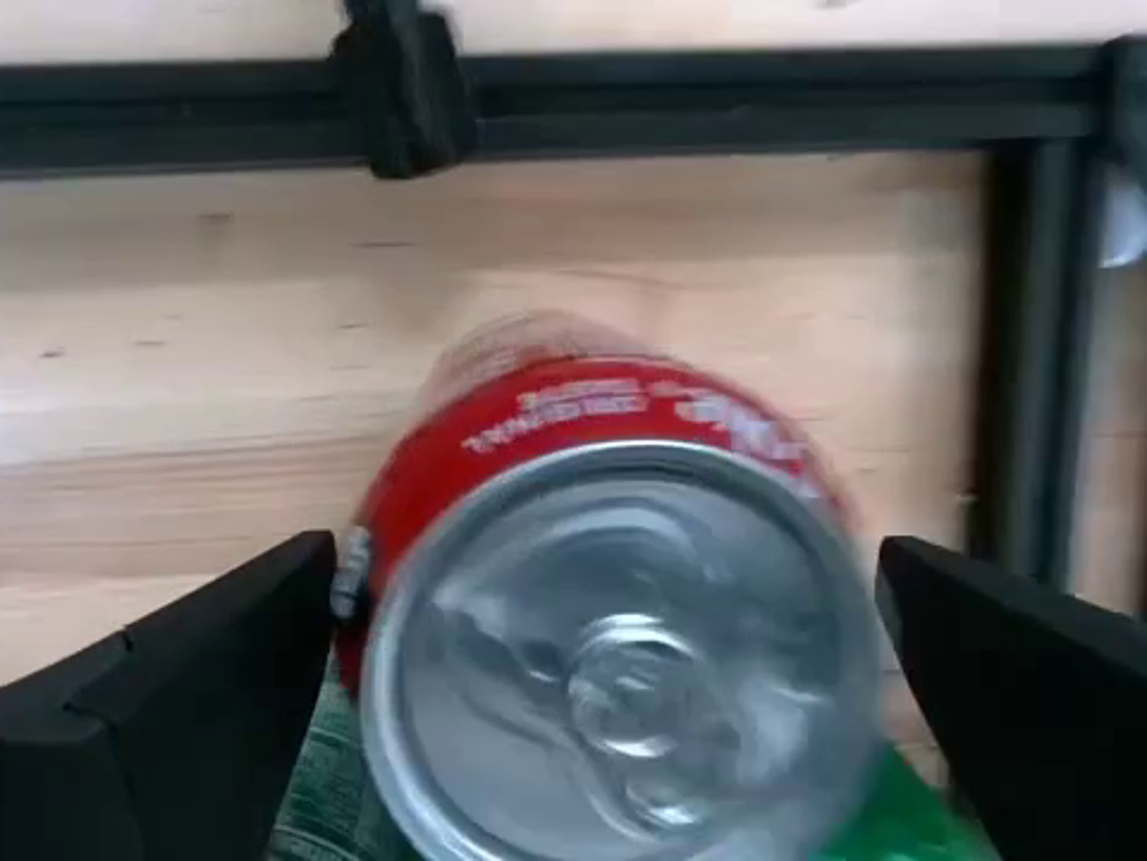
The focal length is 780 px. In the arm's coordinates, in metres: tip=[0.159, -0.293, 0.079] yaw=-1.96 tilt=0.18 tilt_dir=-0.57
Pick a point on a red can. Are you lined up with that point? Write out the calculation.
Red can: at (598, 608)
Spot straight below the gripper: (629, 561)
Gap right in the image ≈ -0.006 m
Gap up in the image ≈ 0.001 m
Image right, in the arm's axes = (cos(yaw), sin(yaw)) = (cos(-1.96), sin(-1.96)) = (-0.379, -0.925)
Image up, in the arm's axes = (-sin(yaw), cos(yaw)) = (0.925, -0.379)
Move = gap right * image right + gap up * image up = -0.006 * (-0.379, -0.925) + 0.001 * (0.925, -0.379) = (0.003, 0.005) m
New position = tip + move = (0.159, -0.293) + (0.003, 0.005) = (0.162, -0.288) m
Distance to move = sqrt(0.003^2 + 0.005^2) = 0.006 m
Lined up (within 0.02 m)? 0.006 < 0.02, so yes
